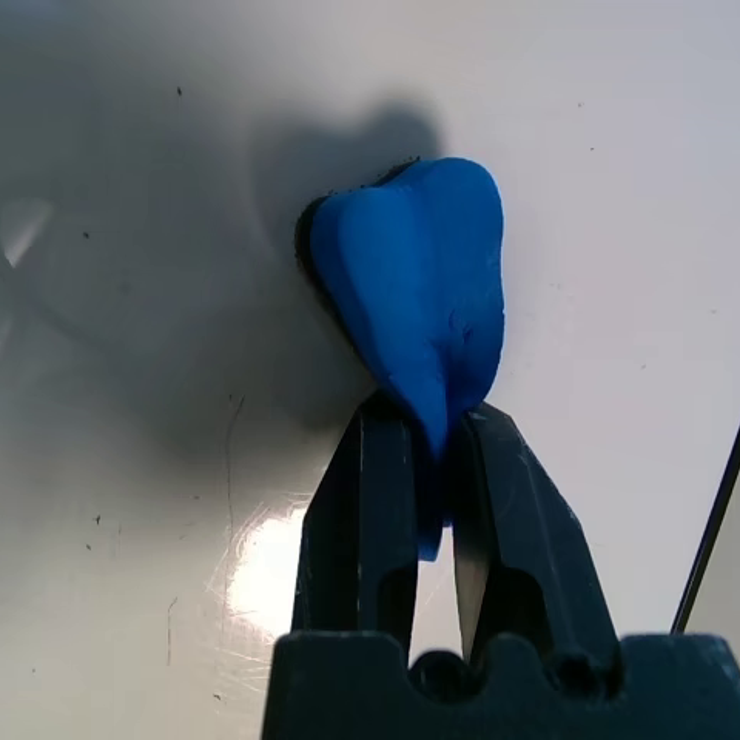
object width the eraser @ [417, 301]: 0.031 m.
